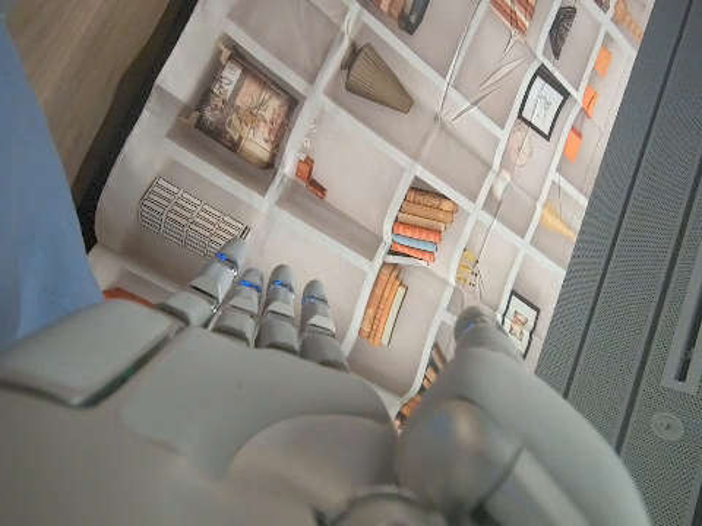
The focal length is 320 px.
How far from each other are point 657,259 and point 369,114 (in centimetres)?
126.0

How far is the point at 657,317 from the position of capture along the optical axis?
1.141m

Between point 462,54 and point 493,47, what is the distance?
7.3 cm

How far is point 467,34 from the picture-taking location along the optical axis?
60.9 centimetres

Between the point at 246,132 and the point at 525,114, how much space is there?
21.60 inches

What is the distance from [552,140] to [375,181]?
0.415 m

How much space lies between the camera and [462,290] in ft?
2.056

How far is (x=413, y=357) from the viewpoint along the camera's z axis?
580 millimetres

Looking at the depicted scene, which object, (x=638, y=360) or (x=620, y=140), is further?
(x=620, y=140)

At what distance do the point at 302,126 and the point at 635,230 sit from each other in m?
1.407

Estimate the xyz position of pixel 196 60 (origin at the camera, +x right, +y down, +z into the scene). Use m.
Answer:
(-0.207, -0.250, 0.428)

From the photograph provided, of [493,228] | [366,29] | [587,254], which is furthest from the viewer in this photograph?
[587,254]

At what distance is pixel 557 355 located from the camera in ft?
4.332

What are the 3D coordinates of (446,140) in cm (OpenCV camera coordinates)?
(17.1, -20.3, 60.1)

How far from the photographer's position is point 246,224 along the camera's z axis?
0.454 m

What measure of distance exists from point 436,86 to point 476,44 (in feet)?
0.387

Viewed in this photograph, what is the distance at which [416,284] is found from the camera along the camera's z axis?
581mm

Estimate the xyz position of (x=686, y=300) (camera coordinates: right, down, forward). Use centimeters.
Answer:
(107.7, 11.3, 110.7)

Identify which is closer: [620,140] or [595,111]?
[595,111]

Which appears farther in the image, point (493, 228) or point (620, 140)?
point (620, 140)

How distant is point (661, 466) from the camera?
3.229 ft

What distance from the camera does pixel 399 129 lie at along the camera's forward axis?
1.865 feet

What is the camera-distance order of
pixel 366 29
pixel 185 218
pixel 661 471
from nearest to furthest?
pixel 185 218 → pixel 366 29 → pixel 661 471
